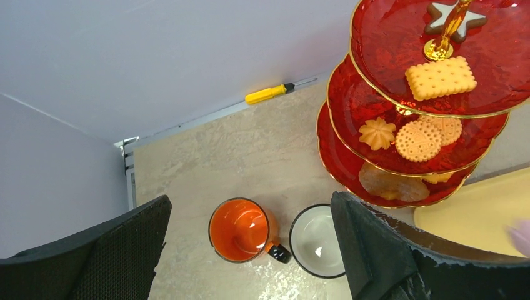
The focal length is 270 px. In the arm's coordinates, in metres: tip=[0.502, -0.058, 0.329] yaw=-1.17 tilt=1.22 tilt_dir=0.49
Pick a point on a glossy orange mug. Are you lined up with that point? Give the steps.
Glossy orange mug: pixel (244, 224)
Where the gripper would land, going straight down: (308, 237)
Gap right in the image ≈ -0.107 m
Gap up in the image ≈ 0.024 m
Image right, in the arm's axes = (cos(yaw), sin(yaw)) = (cos(-1.17), sin(-1.17)) = (0.390, -0.921)
Image up, in the arm's axes = (-sin(yaw), cos(yaw)) = (0.921, 0.390)
Move = gap right * image right + gap up * image up = -0.107 * (0.390, -0.921) + 0.024 * (0.921, 0.390) = (-0.020, 0.108) m
Target = tip + move = (0.502, -0.058) + (-0.020, 0.108) = (0.482, 0.050) m
Length of the move = sqrt((-0.020)^2 + 0.108^2) = 0.110 m
Lined up (within 0.02 m)? 0.110 >= 0.02, so no
